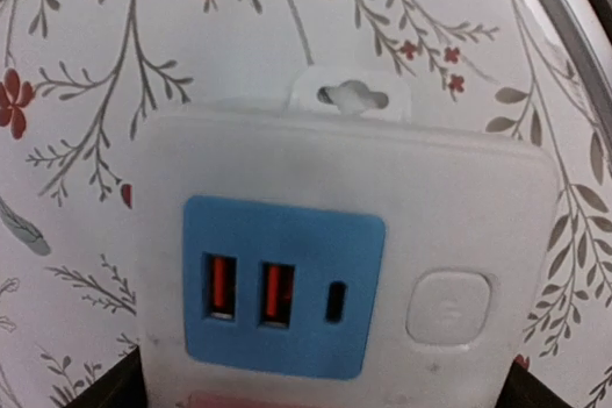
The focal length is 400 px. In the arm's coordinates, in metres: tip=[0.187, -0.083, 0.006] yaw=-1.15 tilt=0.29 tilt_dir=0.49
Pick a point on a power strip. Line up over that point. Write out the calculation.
Power strip: pixel (339, 266)
Spot straight below the gripper: (316, 370)
Error right in the picture ≈ 0.004 m
Error up in the picture ≈ 0.040 m
Picture right, in the arm's axes = (cos(yaw), sin(yaw)) = (cos(-1.15), sin(-1.15)) = (0.408, -0.913)
Picture up, in the arm's axes = (-sin(yaw), cos(yaw)) = (0.913, 0.408)
Move = error right * picture right + error up * picture up = 0.004 * (0.408, -0.913) + 0.040 * (0.913, 0.408) = (0.038, 0.013) m
Target = tip + move = (0.187, -0.083) + (0.038, 0.013) = (0.225, -0.070) m
Distance to move = sqrt(0.038^2 + 0.013^2) = 0.040 m
Already lined up (within 0.02 m)? 0.040 >= 0.02, so no
